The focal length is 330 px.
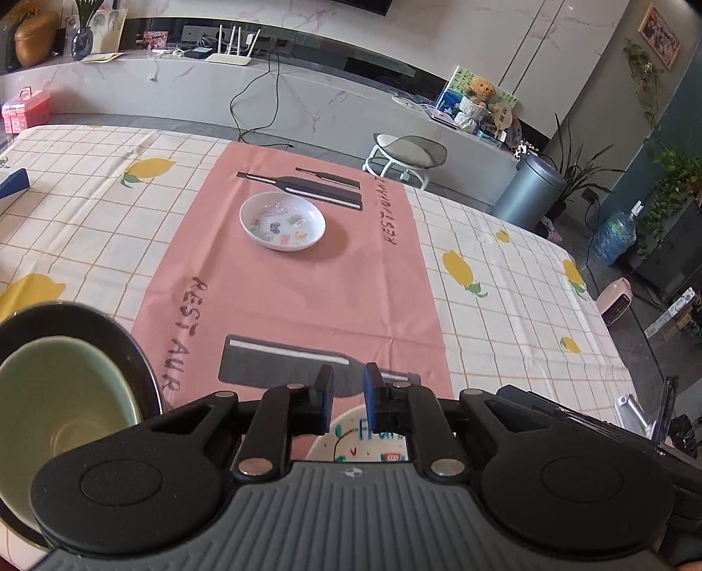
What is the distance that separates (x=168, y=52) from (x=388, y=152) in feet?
3.80

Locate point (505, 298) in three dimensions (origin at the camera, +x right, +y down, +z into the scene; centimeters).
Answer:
(21.1, 0.6, 41.9)

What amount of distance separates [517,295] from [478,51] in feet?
4.80

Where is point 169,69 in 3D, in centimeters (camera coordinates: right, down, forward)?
(-79.7, -97.8, 101.2)

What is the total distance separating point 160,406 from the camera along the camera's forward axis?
4.72 inches

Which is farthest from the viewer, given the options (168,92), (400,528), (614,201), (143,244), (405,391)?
(614,201)

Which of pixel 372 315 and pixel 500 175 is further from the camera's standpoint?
pixel 500 175

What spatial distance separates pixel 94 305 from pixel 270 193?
23.4 cm

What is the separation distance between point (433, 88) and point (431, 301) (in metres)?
1.53

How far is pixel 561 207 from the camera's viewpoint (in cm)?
160.3

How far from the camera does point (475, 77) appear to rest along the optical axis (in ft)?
4.23

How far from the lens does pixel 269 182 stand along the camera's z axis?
15.78 inches

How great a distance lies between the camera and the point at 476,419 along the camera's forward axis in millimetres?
80

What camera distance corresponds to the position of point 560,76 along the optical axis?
1.22m

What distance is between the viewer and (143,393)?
12.0 cm

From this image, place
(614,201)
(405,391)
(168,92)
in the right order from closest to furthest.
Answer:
(405,391), (168,92), (614,201)

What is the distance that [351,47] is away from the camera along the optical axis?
123.6 centimetres

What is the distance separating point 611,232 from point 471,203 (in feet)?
4.34

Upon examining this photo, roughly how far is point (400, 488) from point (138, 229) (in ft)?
1.13

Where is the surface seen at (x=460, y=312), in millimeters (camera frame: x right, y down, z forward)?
(125, 23, 366)

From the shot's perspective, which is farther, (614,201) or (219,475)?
(614,201)

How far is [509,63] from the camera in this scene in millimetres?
1225

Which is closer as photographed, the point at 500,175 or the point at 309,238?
the point at 309,238
